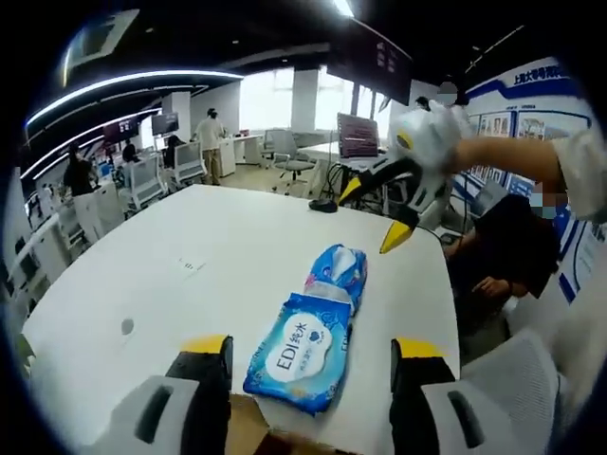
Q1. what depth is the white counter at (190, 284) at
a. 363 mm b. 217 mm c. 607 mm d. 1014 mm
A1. a

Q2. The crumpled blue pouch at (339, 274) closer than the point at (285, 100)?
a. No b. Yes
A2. b

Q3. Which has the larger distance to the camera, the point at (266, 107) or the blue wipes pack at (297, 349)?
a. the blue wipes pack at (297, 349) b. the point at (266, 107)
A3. b

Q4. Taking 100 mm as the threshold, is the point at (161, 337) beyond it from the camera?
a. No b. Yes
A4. b

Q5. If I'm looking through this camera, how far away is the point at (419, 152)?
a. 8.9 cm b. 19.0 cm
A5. b

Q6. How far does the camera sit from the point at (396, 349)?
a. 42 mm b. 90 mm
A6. b

